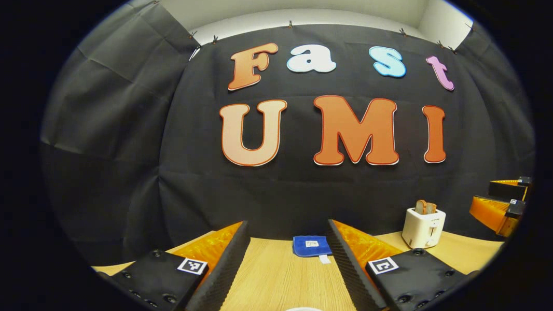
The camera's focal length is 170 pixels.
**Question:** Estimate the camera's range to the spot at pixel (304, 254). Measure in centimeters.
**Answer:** about 50.9 cm

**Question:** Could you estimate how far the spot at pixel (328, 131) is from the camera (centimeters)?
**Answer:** about 63.2 cm

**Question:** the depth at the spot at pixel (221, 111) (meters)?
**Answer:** about 0.715 m

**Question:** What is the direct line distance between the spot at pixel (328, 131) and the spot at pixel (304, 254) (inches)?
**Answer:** about 21.8 in

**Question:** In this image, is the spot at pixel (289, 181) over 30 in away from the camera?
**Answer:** no

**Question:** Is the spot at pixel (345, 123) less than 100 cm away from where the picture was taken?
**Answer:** yes

